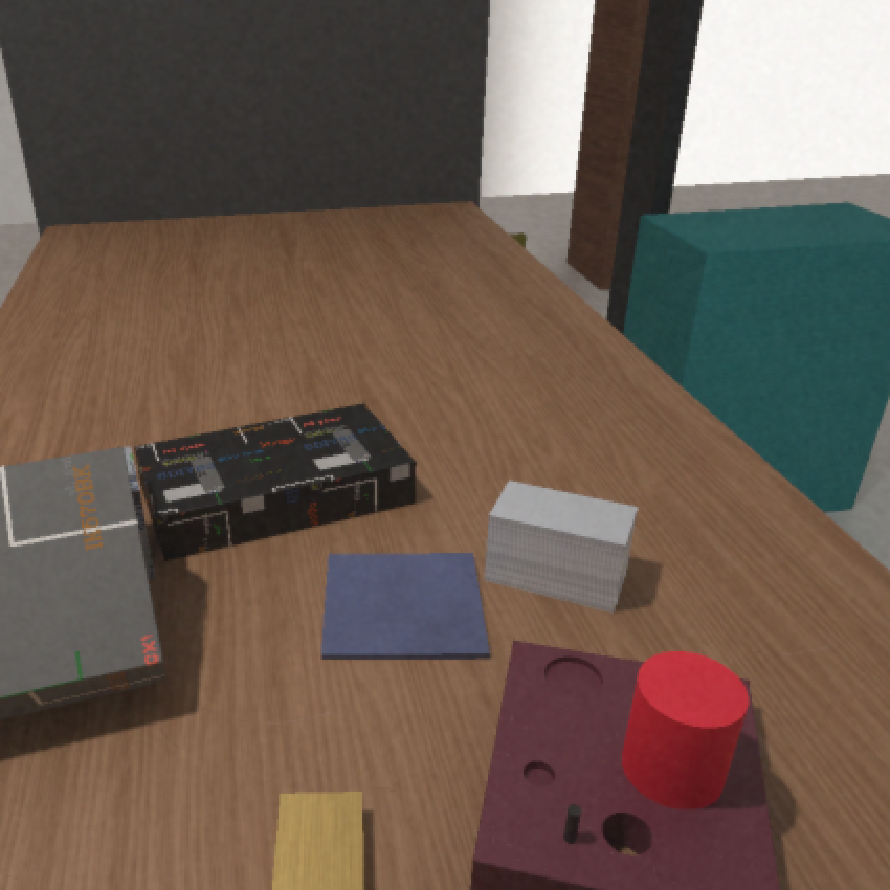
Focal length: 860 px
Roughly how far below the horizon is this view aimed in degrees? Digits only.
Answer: 29
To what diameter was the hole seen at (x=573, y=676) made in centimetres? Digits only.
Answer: 2.6
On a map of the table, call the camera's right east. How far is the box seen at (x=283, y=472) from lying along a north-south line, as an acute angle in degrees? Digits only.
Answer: 63
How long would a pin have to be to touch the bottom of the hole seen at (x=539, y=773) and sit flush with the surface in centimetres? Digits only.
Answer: 0.4
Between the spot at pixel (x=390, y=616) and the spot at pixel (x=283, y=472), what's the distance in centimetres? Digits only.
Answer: 12.1
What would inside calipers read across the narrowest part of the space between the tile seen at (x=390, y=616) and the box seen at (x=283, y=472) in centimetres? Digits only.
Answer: 3.3
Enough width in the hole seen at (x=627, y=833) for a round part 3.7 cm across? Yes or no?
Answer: no
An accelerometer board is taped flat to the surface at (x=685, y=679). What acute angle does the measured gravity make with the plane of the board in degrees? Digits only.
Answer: 90
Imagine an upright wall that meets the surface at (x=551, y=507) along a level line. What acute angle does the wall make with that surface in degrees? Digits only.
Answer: 90
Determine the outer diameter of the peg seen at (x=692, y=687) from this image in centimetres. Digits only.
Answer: 3.9
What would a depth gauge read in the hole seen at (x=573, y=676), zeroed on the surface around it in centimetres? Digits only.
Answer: 0.3
